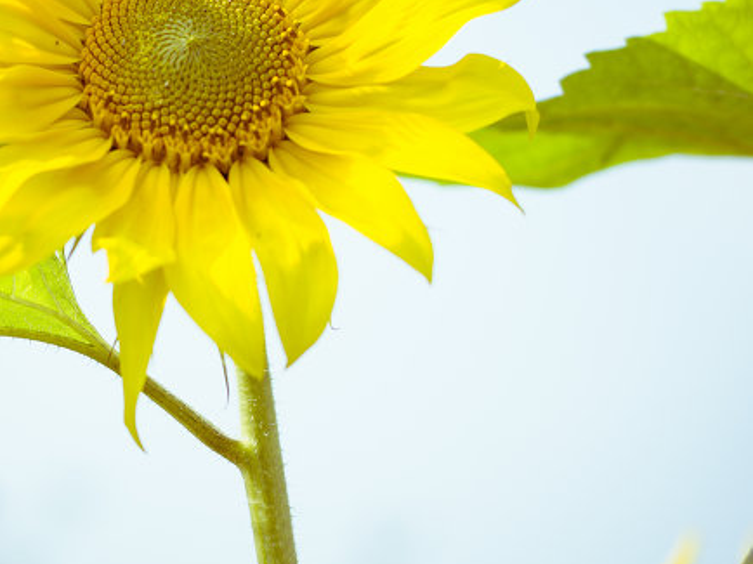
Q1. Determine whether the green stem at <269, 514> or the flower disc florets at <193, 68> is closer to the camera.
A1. The green stem is closer.

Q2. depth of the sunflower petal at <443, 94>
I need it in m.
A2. About 0.468 metres from the camera.

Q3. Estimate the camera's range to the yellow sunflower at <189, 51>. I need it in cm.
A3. Somewhere near 51.2 centimetres.

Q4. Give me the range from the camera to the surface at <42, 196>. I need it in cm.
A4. 45.0 centimetres.

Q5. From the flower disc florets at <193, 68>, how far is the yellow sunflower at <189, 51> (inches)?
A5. Straight line: 0.2 inches.

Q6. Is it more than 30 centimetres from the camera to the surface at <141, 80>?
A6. yes

